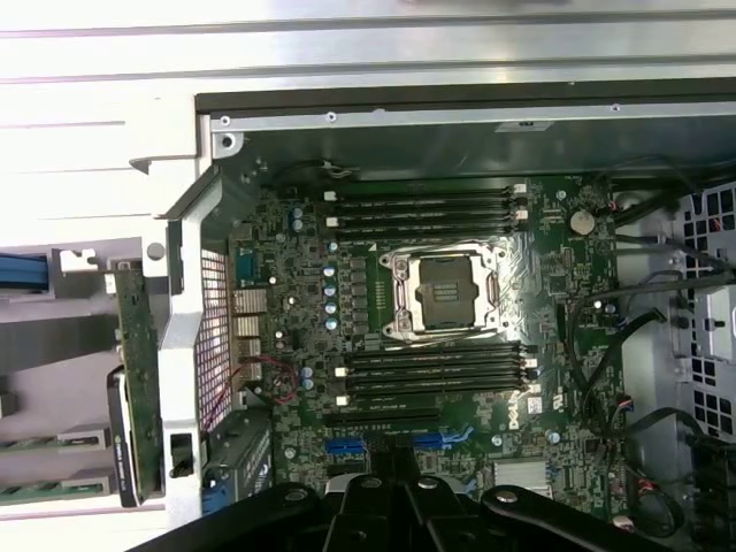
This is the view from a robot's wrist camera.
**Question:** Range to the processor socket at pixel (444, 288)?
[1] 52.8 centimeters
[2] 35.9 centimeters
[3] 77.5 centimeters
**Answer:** 2

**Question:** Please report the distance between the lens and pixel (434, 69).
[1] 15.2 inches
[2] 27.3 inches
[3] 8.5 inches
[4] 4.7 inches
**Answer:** 1

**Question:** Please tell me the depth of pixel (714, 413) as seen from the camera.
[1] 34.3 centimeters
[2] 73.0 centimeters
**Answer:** 1

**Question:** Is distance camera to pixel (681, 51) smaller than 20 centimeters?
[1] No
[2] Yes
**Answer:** 1

